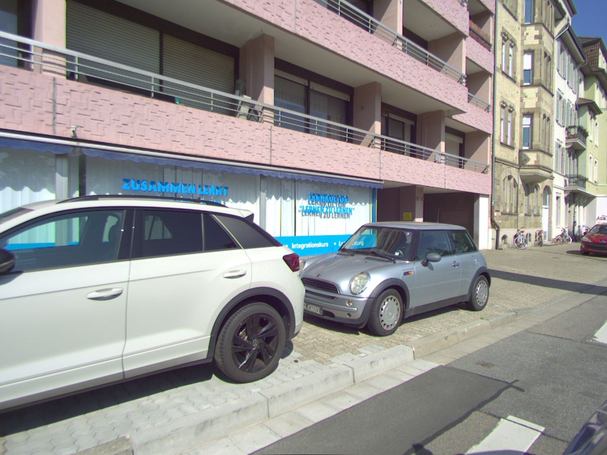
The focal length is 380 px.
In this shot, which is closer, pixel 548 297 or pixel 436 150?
pixel 548 297

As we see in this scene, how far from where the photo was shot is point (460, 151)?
1884 centimetres

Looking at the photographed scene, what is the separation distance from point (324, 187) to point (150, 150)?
16.5 ft

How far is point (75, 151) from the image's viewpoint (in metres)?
6.10

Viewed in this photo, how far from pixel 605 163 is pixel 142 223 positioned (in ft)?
143

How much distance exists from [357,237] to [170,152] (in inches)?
152

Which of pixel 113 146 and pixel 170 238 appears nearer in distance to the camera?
pixel 170 238

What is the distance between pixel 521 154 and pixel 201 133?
1912 centimetres

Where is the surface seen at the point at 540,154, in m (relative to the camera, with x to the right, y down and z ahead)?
(12.88, -3.83, 20.38)

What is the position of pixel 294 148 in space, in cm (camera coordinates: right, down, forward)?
(-24, -193, 945)

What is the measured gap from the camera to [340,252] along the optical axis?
5.79 meters

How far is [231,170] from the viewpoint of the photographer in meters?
8.70

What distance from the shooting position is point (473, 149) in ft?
60.2

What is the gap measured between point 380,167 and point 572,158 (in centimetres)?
2594

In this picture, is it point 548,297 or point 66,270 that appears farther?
point 548,297

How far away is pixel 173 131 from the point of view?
24.2ft

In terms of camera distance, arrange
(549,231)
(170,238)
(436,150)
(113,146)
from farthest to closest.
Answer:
(549,231), (436,150), (113,146), (170,238)

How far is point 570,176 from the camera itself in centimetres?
2884

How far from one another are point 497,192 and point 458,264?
47.5ft

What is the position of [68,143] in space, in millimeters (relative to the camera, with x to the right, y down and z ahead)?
(-3779, -1304, 6068)

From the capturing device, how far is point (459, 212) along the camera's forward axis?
61.6 feet

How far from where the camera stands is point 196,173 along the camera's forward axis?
8.09m

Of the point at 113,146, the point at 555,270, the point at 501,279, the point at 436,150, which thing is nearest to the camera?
the point at 113,146
